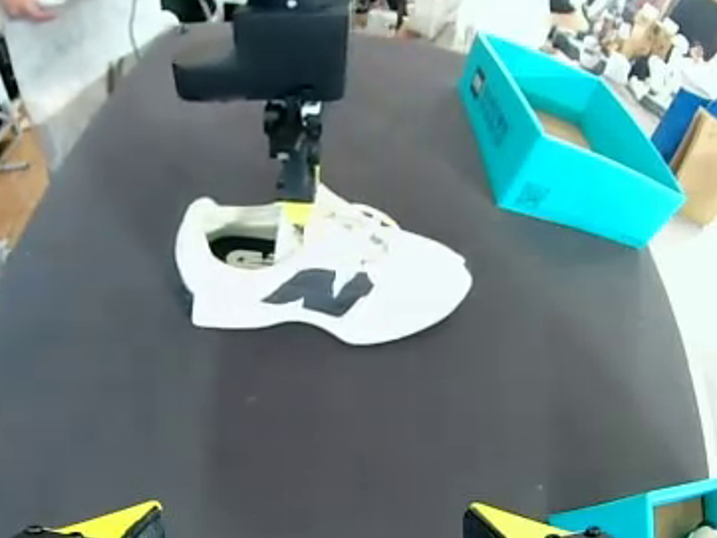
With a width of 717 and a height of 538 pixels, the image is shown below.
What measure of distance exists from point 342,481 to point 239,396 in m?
0.122

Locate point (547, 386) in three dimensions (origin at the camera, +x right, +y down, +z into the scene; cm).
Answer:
(21.4, 12.1, 42.3)

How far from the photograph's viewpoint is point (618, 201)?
538mm

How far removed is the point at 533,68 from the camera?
740 millimetres

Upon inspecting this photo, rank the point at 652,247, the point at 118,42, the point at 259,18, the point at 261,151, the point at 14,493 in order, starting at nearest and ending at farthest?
the point at 259,18
the point at 14,493
the point at 261,151
the point at 652,247
the point at 118,42

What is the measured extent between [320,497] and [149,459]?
156 millimetres

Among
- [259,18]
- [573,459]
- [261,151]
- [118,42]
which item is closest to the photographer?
[259,18]

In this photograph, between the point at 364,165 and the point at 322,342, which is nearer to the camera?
the point at 322,342

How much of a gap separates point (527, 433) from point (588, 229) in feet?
1.216

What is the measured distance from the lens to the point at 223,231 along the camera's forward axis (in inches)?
14.90

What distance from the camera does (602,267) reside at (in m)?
0.562

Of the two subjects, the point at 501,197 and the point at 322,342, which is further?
the point at 501,197

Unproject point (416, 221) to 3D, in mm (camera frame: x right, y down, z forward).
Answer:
(73, -62, 528)

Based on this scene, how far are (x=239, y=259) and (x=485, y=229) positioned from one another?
325mm

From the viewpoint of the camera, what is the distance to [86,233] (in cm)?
43.8

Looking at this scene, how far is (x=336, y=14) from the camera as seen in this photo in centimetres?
20.5

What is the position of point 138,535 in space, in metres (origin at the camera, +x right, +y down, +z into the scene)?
(-0.054, 0.063, 0.076)

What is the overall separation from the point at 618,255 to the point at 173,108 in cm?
75.3

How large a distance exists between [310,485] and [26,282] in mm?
402

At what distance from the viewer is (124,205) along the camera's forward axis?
471 millimetres

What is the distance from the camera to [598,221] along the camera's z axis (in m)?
0.578

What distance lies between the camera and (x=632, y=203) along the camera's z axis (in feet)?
1.762

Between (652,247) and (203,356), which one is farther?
(652,247)
